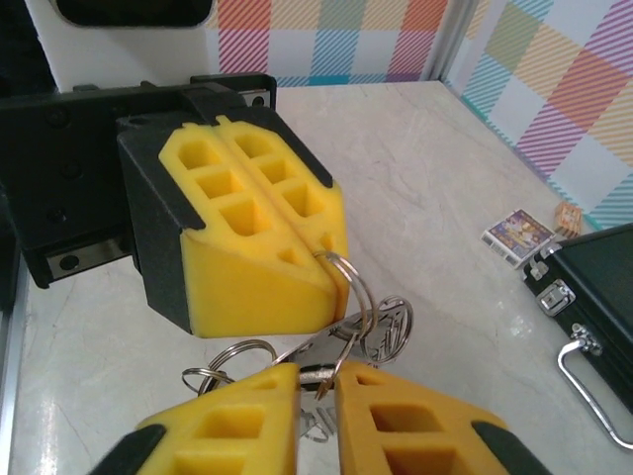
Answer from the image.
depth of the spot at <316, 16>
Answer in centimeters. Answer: 67.1 centimetres
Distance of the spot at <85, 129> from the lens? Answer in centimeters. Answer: 10.9 centimetres
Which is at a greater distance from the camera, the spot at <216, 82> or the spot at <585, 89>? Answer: the spot at <585, 89>
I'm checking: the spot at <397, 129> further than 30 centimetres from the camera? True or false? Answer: true
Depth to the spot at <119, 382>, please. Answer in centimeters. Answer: 32.9 centimetres
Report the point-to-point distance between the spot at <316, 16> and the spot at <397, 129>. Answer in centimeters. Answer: 24.3 centimetres
